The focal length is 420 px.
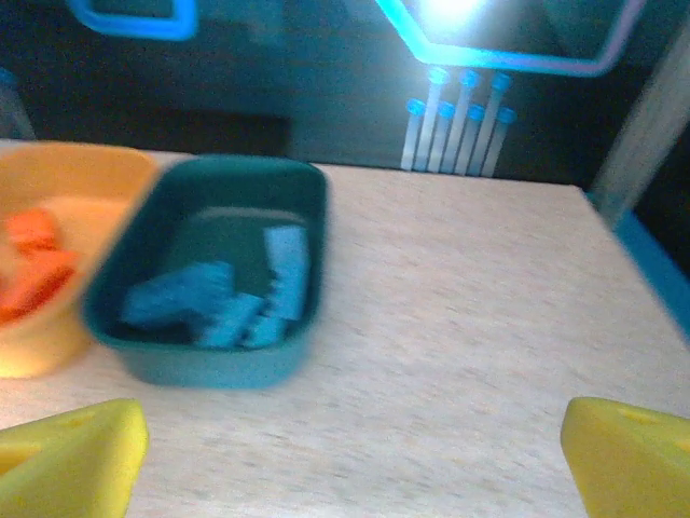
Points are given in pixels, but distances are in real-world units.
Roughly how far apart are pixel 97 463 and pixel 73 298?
0.802ft

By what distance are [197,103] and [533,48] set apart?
1.314ft

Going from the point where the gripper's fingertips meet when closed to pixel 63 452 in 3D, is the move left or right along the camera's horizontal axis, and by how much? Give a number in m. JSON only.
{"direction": "left", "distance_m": 0.048}

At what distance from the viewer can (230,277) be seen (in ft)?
1.283

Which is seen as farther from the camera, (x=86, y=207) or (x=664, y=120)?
(x=664, y=120)

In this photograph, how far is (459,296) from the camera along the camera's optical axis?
1.311 feet

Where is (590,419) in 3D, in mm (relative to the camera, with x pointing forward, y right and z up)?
(84, 49, -31)

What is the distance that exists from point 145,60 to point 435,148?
1.207 feet

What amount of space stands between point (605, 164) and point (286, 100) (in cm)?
42.5

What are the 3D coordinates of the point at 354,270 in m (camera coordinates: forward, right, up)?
(0.416, 0.007, -0.007)

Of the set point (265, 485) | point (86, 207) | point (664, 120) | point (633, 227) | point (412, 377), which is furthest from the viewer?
point (633, 227)

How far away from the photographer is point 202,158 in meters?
0.424

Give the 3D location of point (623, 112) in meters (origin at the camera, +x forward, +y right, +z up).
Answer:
(0.514, 0.341, 0.185)

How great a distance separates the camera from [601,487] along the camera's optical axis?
0.267 ft

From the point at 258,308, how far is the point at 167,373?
8.0cm

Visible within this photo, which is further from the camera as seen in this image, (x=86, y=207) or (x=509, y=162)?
(x=509, y=162)

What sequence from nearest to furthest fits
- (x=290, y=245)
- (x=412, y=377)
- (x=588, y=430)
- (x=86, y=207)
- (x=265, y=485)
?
(x=588, y=430) → (x=265, y=485) → (x=412, y=377) → (x=290, y=245) → (x=86, y=207)

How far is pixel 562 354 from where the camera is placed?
35.7cm

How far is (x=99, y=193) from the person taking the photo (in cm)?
43.9

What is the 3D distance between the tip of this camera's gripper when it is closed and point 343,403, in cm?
22.7

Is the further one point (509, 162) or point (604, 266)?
point (509, 162)

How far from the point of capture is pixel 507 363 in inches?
13.62

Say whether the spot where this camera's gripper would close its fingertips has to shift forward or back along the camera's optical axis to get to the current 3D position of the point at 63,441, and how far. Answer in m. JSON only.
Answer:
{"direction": "back", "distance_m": 0.023}

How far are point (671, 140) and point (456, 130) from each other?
0.242 metres

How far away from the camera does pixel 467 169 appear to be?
0.572 m

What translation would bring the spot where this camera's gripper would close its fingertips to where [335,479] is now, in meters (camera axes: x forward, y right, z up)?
(0.176, -0.008, -0.104)

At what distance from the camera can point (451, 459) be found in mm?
284
